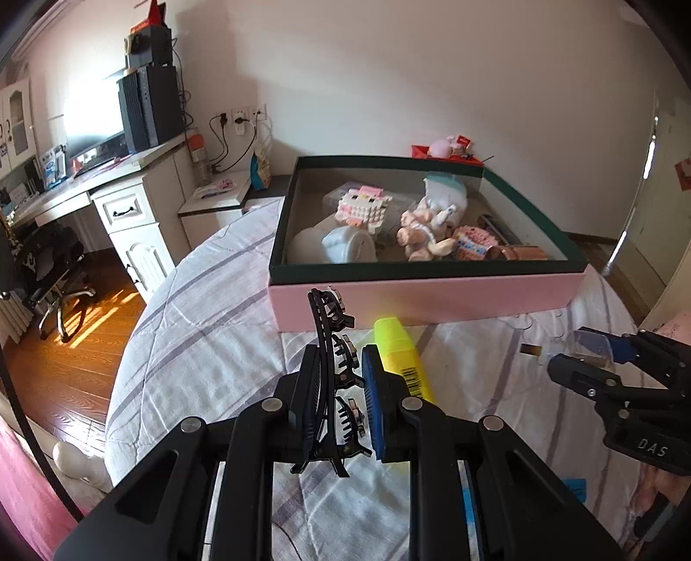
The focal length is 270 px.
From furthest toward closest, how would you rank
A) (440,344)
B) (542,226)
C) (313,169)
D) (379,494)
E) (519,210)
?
(313,169) → (519,210) → (542,226) → (440,344) → (379,494)

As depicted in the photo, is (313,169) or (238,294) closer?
(238,294)

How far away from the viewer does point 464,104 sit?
110.0 cm

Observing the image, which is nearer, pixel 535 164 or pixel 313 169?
pixel 313 169

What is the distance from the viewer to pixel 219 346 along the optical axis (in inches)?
6.79

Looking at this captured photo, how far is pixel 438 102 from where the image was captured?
109.8 cm

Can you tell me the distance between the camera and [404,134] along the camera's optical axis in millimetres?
1212

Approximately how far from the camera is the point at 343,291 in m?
0.17

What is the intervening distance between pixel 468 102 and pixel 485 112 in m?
0.13

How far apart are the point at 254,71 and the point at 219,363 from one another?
4.328 feet

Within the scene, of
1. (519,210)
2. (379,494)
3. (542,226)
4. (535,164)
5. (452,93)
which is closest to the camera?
(379,494)

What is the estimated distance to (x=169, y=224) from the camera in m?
0.90

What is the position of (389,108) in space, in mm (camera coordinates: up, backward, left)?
(846, -1116, -220)

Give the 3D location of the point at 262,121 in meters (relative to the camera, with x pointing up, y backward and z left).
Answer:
(0.770, -1.091, 0.396)

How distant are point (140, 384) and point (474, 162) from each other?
1.40 meters

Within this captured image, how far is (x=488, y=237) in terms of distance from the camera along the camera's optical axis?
0.25m

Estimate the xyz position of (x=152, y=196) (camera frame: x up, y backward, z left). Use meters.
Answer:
(0.313, -0.763, 0.704)

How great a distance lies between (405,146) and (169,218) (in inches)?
46.24

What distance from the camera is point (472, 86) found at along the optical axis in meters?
1.03

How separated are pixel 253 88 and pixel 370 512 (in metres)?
1.42

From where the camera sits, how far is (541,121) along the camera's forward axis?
112.9 centimetres

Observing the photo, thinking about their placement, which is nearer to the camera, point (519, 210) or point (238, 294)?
point (238, 294)

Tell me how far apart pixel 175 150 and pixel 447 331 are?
122.6 centimetres
